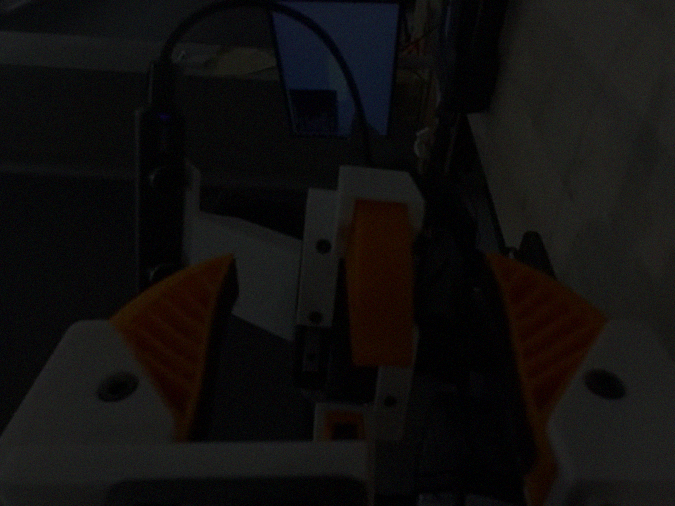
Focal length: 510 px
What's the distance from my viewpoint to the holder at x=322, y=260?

It's 257 mm away.

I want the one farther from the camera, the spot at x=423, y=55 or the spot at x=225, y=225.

The more distant is the spot at x=423, y=55.

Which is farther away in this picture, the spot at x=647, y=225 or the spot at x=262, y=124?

The spot at x=262, y=124 is further.

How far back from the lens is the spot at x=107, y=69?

I'd say 2942 mm.

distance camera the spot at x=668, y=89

284 mm.

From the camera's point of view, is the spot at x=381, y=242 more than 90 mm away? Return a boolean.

True

